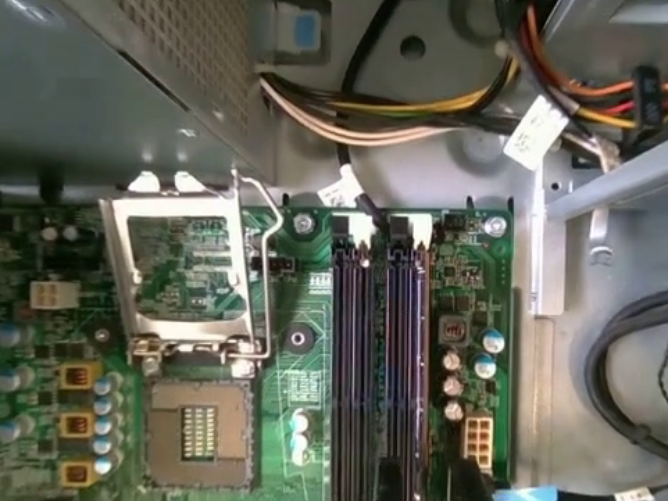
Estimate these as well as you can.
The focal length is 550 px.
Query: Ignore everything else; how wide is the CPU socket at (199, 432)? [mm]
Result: 40
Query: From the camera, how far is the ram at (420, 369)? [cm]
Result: 19.5
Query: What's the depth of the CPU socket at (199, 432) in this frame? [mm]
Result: 207
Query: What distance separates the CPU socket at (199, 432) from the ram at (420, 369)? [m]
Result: 0.088
